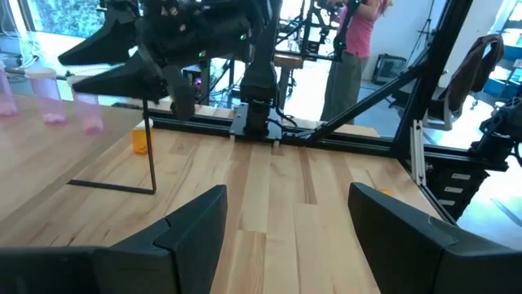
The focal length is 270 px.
For alignment with the pink bottle located at (41, 76), the direction of travel is left.
Only counting the approach direction, the pink bottle located at (41, 76) is forward of the fingertip plane by 19.2 centimeters.
